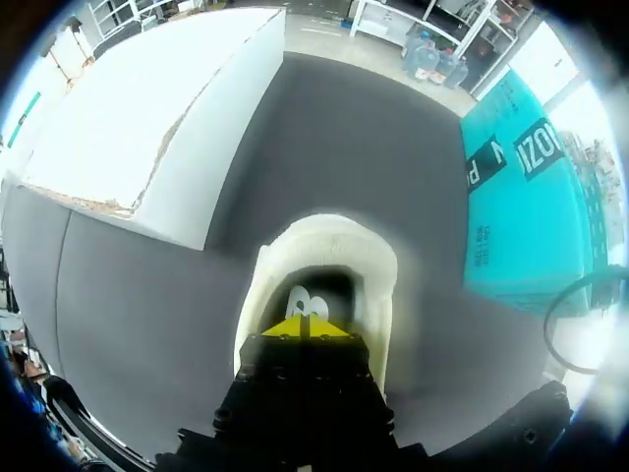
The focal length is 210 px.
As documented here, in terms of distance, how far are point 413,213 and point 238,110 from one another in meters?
0.203

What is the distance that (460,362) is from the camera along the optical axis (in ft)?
0.568

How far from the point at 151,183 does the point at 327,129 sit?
7.32 inches

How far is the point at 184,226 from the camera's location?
13.0 cm

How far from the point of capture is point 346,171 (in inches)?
7.82

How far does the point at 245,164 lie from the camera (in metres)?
0.188

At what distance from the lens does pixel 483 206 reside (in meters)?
0.183

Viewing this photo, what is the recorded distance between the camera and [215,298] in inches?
6.38

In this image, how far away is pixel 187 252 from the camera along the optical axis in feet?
0.545

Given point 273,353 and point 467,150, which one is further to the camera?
point 467,150

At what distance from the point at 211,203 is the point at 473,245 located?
285 millimetres

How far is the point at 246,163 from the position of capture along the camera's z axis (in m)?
0.189

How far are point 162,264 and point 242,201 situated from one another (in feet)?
0.326

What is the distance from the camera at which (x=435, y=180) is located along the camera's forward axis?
21.3 cm

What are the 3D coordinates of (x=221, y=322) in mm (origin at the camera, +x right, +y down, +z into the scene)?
(-75, 74, 159)

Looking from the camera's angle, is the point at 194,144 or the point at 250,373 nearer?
the point at 250,373

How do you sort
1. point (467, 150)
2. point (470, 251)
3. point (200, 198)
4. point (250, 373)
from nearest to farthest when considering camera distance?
point (250, 373) → point (200, 198) → point (470, 251) → point (467, 150)

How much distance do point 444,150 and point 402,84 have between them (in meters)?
0.139

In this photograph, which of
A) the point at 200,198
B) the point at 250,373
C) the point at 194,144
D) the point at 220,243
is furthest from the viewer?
the point at 220,243

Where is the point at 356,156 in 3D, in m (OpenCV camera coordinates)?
(0.051, -0.084, 0.204)

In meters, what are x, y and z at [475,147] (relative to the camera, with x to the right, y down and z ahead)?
(0.240, -0.128, 0.205)

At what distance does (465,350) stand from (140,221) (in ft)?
1.101

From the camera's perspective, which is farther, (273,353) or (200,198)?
(200,198)
